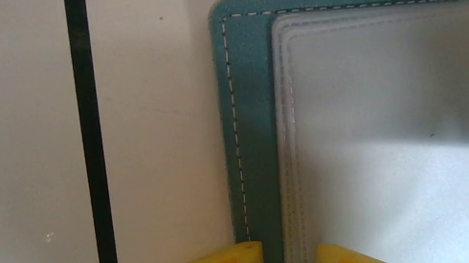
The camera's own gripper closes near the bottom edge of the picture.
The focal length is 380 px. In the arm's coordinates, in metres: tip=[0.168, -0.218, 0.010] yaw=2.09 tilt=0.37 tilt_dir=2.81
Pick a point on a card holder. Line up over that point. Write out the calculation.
Card holder: pixel (381, 150)
Where the gripper would land: (288, 260)
Error right in the image ≈ 0.023 m
Error up in the image ≈ 0.027 m
Image right, in the arm's axes = (cos(yaw), sin(yaw)) = (cos(2.09), sin(2.09)) = (-0.496, 0.868)
Image up, in the arm's axes = (-sin(yaw), cos(yaw)) = (-0.868, -0.496)
Move = error right × image right + error up × image up = 0.023 × (-0.496, 0.868) + 0.027 × (-0.868, -0.496) = (-0.035, 0.007) m
Goal = tip + move = (0.168, -0.218) + (-0.035, 0.007) = (0.133, -0.211) m
Length of the move = √((-0.035)² + 0.007²) = 0.036 m
Lined up before the move (within 0.02 m)? 0.036 ≥ 0.02, so no
